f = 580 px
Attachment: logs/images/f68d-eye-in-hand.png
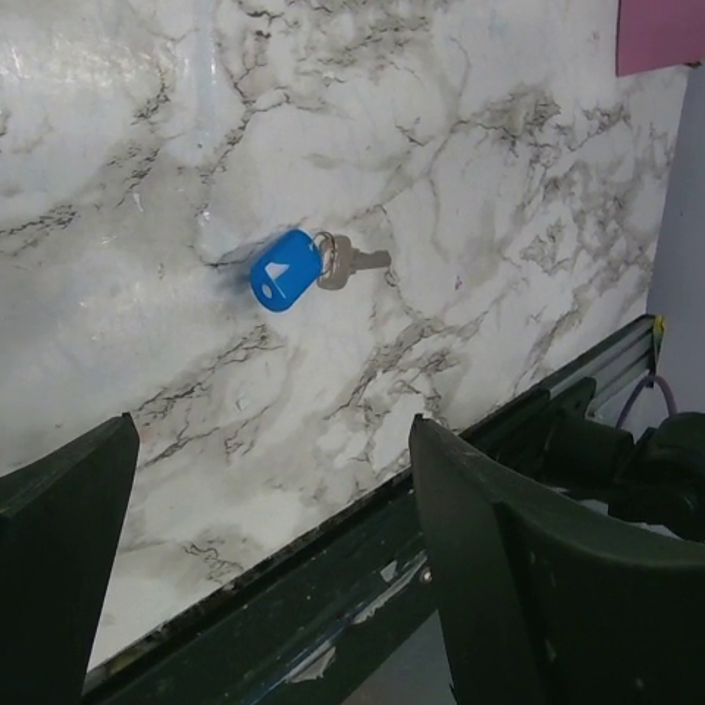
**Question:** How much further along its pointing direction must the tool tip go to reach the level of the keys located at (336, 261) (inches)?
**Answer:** Approximately 4.8 inches.

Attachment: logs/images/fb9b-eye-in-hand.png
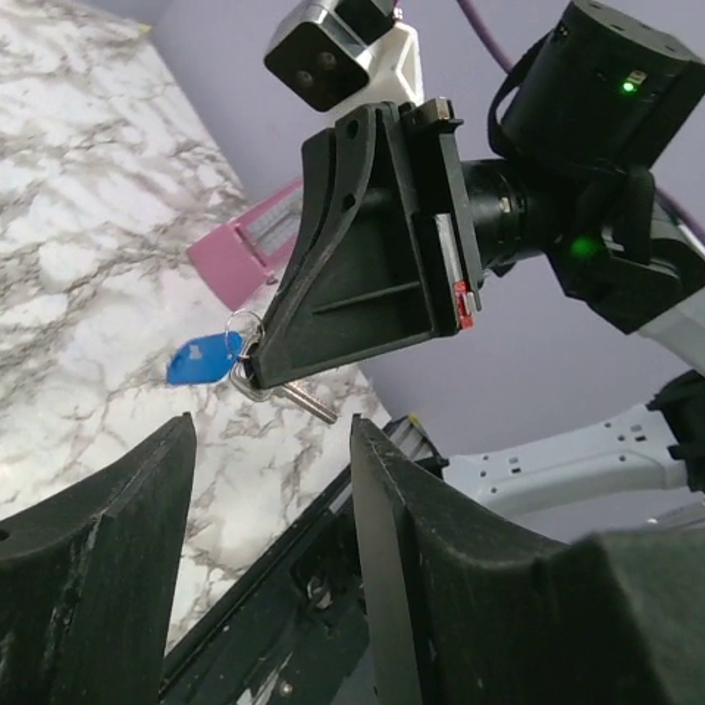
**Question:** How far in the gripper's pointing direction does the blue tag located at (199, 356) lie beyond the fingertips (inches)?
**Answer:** 2.0 inches from the fingertips.

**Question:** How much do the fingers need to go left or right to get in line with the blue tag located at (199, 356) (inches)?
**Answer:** 1.1 inches left or so.

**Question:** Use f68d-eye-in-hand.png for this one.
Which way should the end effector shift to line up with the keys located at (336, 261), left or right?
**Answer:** Right, that's it.

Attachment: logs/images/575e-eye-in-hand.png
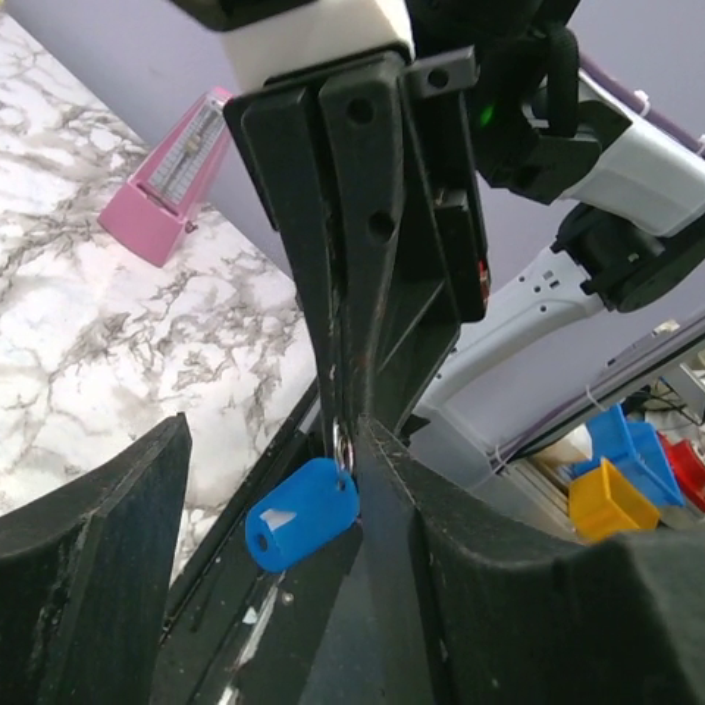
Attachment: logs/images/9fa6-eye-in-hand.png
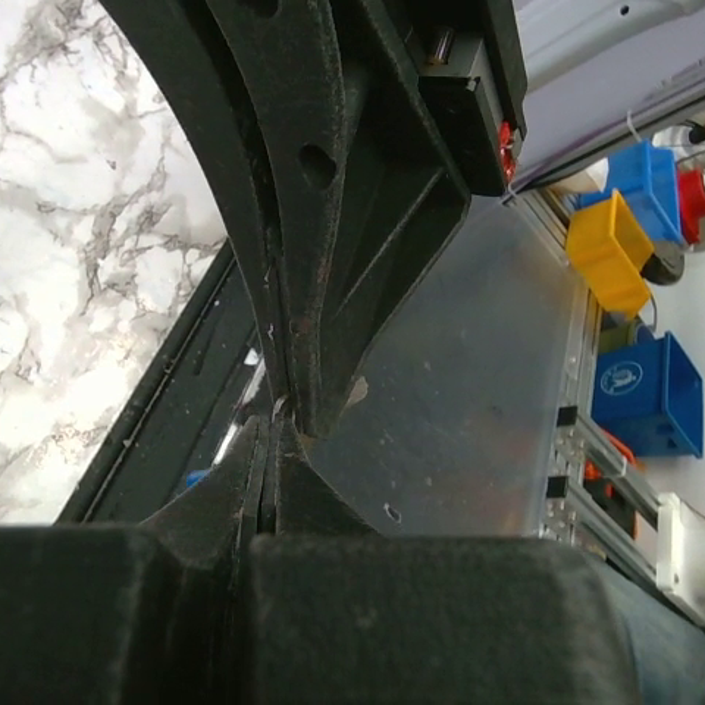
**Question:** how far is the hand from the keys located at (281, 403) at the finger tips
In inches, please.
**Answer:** 0.3 inches from the fingertips.

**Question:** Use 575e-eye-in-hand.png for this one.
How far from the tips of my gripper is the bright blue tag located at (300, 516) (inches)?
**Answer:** That's about 1.2 inches.

